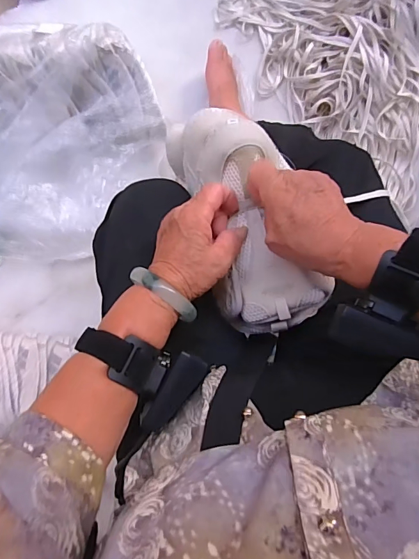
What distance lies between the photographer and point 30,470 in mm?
243

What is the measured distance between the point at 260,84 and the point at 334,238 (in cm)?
62.4

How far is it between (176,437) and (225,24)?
32.35 inches

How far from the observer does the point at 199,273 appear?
0.329 metres

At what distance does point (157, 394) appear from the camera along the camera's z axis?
1.074 feet

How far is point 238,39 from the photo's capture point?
0.817 m

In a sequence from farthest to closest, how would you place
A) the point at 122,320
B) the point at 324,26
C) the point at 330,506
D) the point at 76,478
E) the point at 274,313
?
the point at 324,26 → the point at 274,313 → the point at 122,320 → the point at 76,478 → the point at 330,506

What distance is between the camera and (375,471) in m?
0.214

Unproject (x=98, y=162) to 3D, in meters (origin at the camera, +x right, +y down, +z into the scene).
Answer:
(-0.194, -0.206, 0.700)

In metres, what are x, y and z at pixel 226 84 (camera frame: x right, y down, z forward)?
(0.031, -0.367, 0.751)

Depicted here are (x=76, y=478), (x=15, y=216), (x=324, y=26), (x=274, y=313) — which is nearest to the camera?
(x=76, y=478)

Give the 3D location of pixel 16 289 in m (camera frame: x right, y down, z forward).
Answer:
(-0.425, 0.021, 0.883)

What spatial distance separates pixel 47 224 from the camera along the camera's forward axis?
2.203 feet

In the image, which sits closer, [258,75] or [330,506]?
[330,506]

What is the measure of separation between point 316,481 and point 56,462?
6.27 inches

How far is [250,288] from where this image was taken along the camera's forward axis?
384mm

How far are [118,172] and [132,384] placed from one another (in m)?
0.498

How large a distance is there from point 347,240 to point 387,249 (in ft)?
0.105

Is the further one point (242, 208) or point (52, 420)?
point (242, 208)

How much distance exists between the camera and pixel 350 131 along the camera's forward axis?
0.757 meters

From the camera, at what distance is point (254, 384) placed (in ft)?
1.129

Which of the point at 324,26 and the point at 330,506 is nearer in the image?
the point at 330,506
